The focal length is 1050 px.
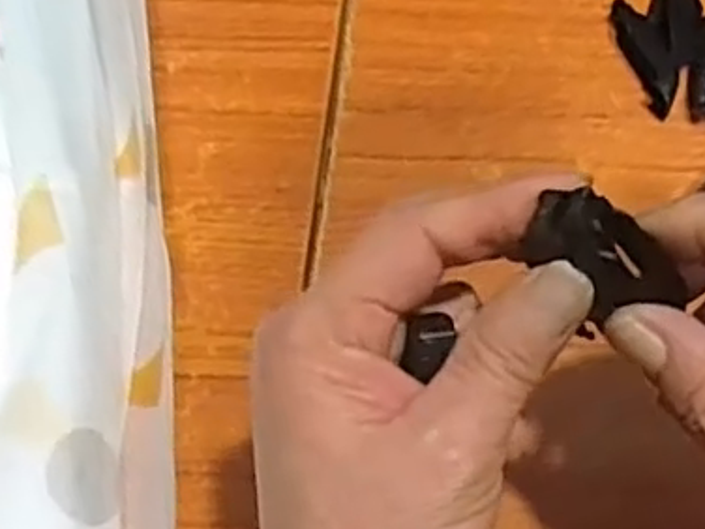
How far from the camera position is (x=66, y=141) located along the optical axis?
1.378 feet

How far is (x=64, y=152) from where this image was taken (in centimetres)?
41.7

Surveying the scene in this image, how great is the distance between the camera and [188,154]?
455mm

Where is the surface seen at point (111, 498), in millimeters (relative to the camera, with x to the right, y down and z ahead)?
(-82, 81, 371)

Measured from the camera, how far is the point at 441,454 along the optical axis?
244 millimetres

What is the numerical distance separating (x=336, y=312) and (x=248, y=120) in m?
0.21

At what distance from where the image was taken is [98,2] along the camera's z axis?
48.0 cm

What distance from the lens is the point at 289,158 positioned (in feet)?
1.47

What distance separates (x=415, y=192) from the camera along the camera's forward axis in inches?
17.14

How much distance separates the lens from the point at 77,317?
0.38 meters

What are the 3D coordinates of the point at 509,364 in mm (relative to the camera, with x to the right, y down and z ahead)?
(39, 25, 257)

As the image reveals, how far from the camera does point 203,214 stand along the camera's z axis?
1.450ft

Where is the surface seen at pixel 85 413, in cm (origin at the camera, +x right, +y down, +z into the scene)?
(-8.9, 5.2, 37.1)
